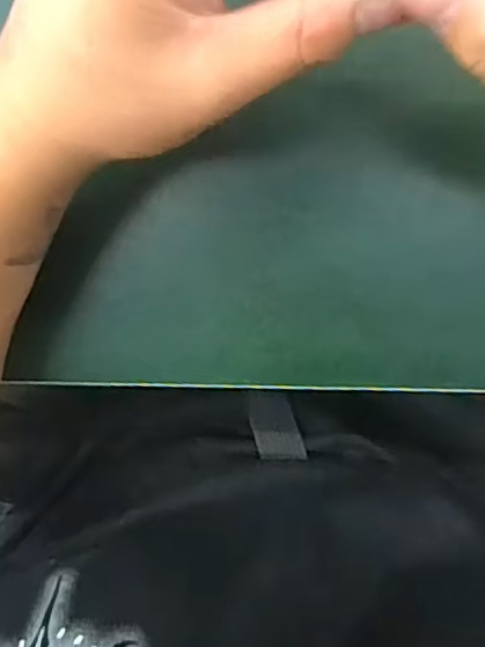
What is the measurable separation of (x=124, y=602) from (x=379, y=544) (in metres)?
0.121

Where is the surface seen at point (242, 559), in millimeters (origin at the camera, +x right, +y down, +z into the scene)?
(0, 99, 287)

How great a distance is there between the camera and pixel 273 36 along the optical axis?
0.567 ft

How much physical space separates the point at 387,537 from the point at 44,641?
6.27 inches

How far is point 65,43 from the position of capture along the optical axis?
0.556ft

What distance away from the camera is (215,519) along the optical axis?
31.3 centimetres

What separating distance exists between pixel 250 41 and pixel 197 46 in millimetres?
15

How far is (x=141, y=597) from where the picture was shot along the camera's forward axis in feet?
0.847

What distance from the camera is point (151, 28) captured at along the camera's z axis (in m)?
0.164

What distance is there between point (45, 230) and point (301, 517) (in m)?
0.181

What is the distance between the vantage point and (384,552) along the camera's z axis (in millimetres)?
307

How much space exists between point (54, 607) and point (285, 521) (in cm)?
11.2

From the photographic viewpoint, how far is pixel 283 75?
0.180 m

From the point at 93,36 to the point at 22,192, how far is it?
0.201ft

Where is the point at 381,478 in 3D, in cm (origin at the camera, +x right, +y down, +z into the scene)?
(7.6, 8.4, 37.2)

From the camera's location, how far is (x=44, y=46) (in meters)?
0.173

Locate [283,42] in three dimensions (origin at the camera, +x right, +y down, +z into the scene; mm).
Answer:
(11, -78, 174)

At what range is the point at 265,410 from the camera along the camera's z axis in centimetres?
38.4
